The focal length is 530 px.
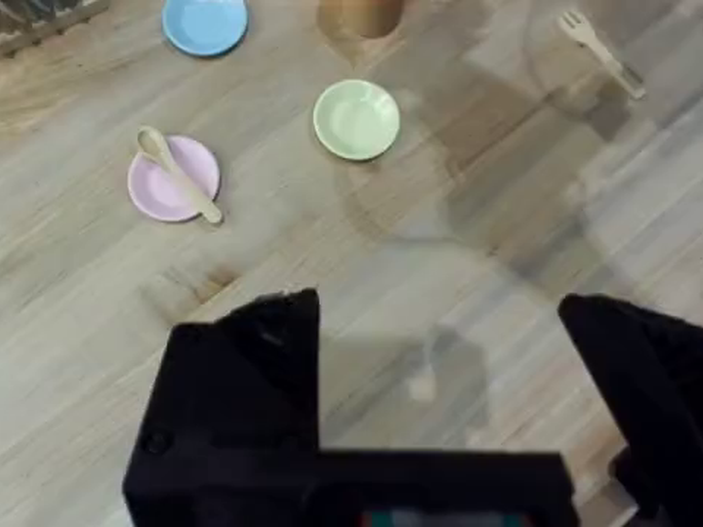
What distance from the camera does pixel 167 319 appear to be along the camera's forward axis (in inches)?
17.45

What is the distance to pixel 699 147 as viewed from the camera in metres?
0.532

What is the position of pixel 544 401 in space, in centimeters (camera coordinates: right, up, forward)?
(16.3, -11.8, 46.2)

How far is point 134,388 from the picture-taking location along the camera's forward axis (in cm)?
42.9

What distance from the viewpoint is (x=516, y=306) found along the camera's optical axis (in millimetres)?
478

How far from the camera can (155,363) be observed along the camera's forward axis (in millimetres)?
434

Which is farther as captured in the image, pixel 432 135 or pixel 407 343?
pixel 432 135

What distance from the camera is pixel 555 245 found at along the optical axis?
0.494 m

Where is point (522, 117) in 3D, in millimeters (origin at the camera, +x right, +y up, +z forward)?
(162, 139, 519)

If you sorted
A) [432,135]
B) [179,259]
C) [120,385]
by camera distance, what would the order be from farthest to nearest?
[432,135] → [179,259] → [120,385]

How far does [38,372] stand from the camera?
1.390 feet

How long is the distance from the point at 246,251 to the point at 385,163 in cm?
15.1

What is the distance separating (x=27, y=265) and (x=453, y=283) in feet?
1.210

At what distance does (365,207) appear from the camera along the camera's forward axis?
0.483 meters

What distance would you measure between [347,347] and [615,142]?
322mm

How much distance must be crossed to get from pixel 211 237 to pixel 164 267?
0.047m

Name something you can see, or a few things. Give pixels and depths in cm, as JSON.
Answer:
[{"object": "plate", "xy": [153, 193], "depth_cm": 46.2}, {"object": "spoon", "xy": [182, 174], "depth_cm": 46.4}]

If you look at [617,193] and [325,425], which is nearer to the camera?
[325,425]
